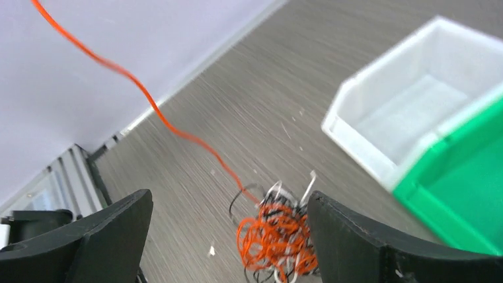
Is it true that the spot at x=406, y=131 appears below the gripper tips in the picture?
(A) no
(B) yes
(A) no
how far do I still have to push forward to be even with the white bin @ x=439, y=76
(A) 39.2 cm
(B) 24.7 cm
(B) 24.7 cm
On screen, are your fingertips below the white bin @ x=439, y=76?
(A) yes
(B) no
(A) yes
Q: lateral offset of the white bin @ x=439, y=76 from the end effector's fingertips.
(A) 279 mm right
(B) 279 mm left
(A) 279 mm right
